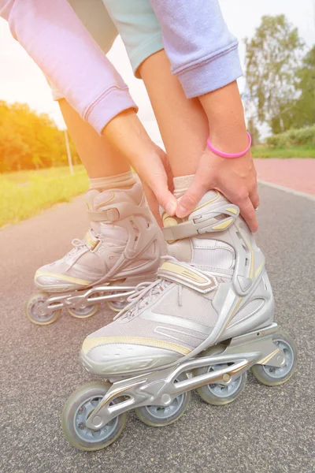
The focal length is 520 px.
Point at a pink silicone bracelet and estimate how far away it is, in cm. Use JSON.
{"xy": [229, 154], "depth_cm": 69.8}
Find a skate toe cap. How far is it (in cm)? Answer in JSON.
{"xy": [124, 355], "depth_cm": 68.5}
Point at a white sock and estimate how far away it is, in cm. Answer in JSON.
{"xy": [113, 181], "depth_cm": 103.2}
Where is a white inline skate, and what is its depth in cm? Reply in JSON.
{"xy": [185, 331], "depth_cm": 71.0}
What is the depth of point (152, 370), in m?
0.693
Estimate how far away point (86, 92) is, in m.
0.753
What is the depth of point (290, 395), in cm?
71.2
